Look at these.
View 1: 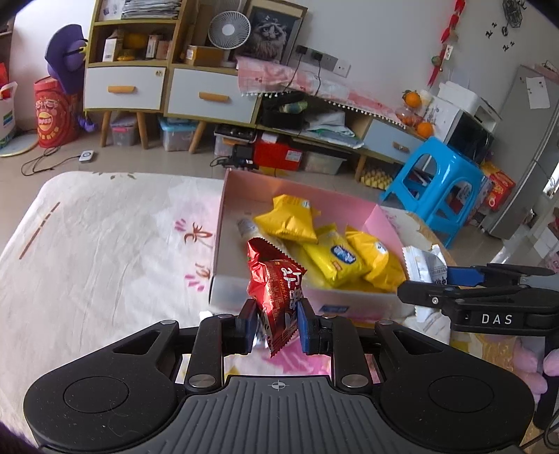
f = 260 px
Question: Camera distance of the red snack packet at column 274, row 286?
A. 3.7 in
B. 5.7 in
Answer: B

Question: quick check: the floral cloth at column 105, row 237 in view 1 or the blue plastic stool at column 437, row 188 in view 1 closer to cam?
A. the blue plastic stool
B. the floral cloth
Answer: B

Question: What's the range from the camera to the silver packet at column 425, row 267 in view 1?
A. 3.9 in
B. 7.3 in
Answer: B

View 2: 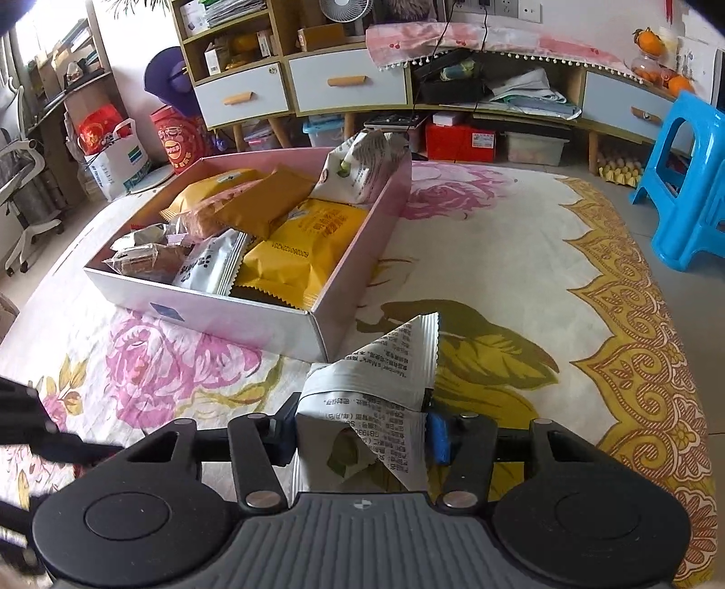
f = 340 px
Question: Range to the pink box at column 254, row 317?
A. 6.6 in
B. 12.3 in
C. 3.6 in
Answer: A

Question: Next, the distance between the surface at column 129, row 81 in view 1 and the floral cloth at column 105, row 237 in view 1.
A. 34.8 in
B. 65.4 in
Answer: A

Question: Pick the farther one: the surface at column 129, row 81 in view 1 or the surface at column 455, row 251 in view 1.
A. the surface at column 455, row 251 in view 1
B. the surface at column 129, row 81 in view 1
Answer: A

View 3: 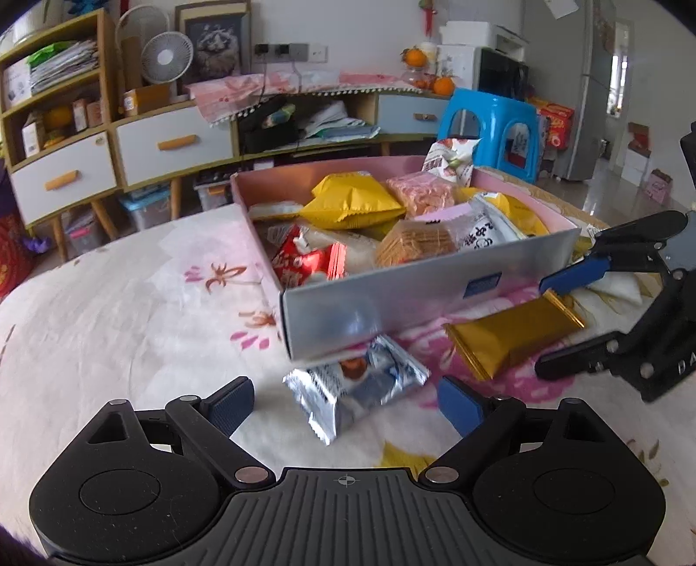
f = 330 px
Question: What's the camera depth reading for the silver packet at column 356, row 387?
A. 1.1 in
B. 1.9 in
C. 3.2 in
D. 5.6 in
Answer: D

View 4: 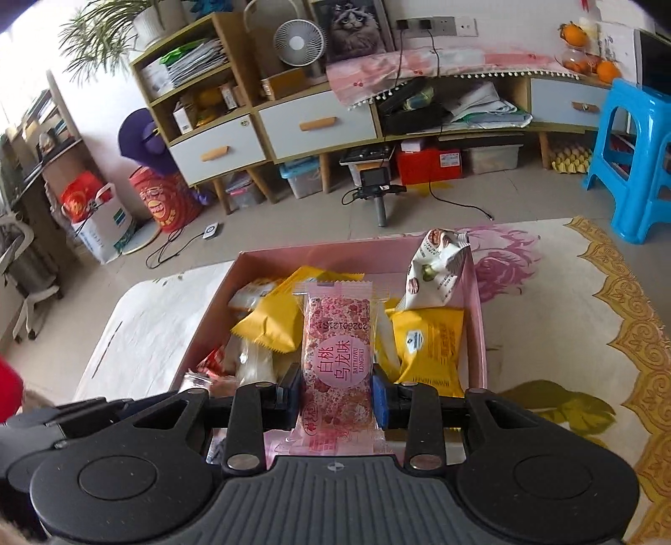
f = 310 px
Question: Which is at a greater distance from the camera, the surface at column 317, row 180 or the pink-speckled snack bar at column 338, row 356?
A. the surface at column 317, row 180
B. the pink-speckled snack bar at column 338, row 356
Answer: A

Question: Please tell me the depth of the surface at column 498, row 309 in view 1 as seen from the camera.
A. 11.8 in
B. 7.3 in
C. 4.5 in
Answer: C

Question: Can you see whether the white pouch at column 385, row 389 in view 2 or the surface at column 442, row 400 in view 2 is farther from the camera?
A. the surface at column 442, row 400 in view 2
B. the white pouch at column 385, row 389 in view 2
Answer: A

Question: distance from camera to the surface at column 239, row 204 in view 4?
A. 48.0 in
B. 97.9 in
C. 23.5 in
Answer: A

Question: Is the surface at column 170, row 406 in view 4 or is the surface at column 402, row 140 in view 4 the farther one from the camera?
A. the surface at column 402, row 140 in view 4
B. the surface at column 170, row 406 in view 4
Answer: A

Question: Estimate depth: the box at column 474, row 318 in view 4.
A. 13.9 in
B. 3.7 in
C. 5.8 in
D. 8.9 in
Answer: D

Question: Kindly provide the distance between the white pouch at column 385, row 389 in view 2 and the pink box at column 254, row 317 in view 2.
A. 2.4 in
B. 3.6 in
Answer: B

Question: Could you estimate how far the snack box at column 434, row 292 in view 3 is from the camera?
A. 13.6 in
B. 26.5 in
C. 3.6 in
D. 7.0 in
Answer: D

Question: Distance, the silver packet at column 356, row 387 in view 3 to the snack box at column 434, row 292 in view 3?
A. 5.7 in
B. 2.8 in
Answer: B

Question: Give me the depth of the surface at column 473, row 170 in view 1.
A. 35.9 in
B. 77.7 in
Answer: A

